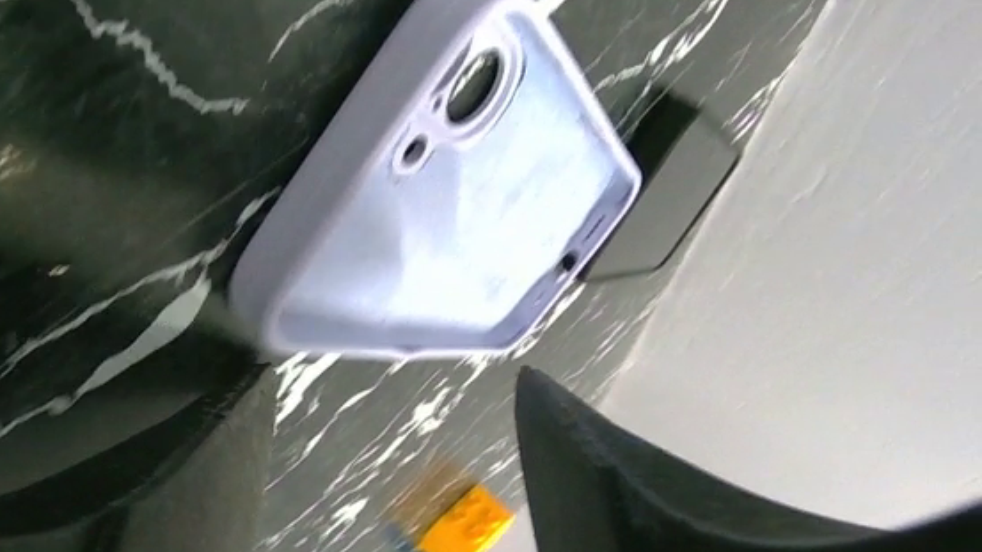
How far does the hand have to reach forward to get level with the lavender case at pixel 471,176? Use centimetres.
Around 4.3 cm to go.
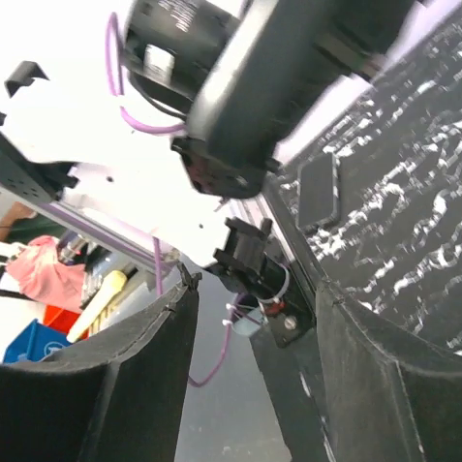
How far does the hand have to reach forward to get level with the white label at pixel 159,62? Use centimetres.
Around 13.4 cm to go.
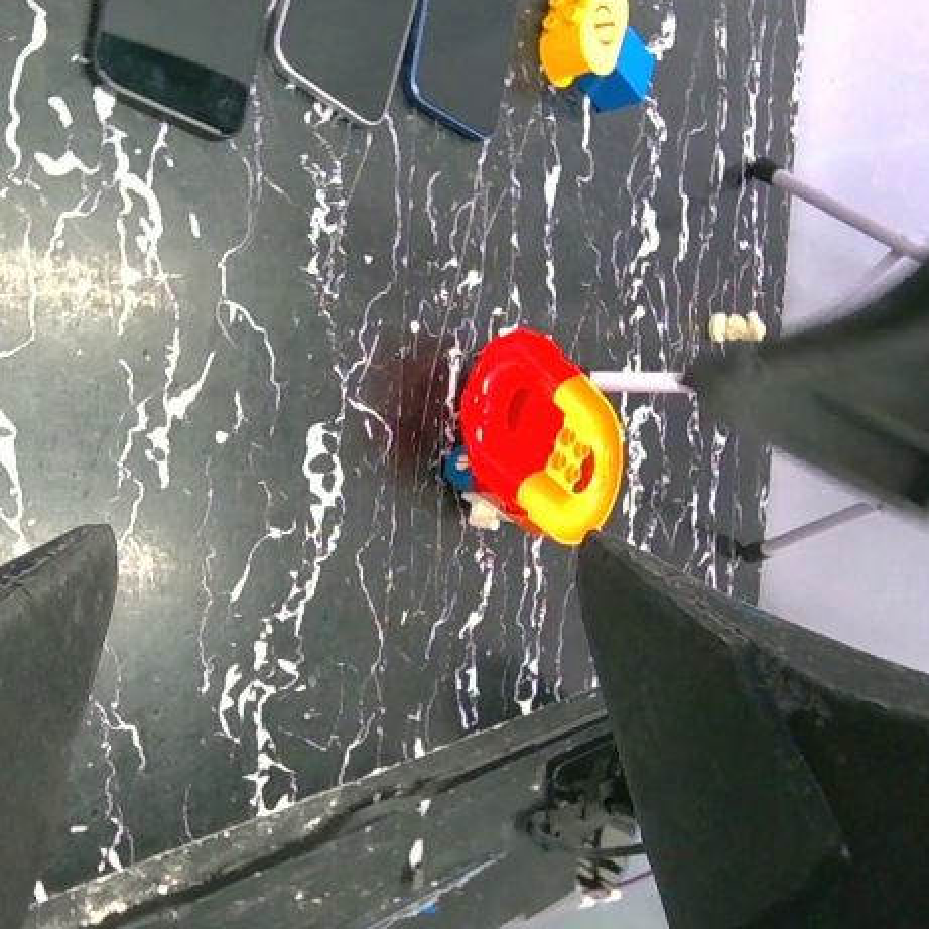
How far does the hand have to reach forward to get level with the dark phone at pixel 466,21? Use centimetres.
Around 38.3 cm to go.
